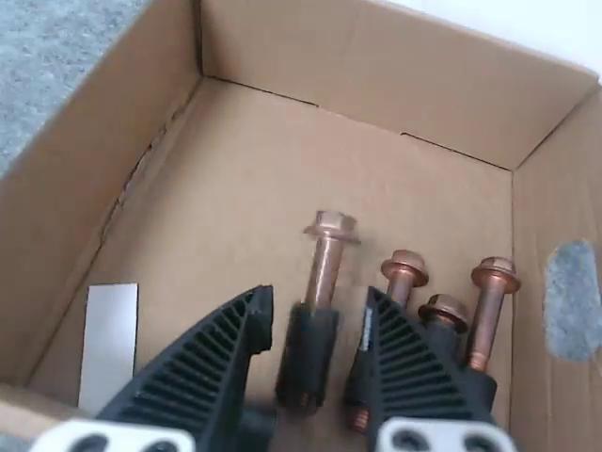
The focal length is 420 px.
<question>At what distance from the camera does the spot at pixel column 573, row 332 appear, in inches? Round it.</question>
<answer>6in.</answer>
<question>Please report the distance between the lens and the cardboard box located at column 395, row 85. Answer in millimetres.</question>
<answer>215mm.</answer>
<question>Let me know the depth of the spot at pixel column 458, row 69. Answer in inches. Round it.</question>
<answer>8in.</answer>
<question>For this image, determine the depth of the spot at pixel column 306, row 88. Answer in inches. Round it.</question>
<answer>9in.</answer>
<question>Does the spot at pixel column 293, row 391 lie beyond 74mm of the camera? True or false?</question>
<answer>True.</answer>
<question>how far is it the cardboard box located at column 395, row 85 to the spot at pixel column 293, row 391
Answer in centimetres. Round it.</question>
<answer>15cm.</answer>
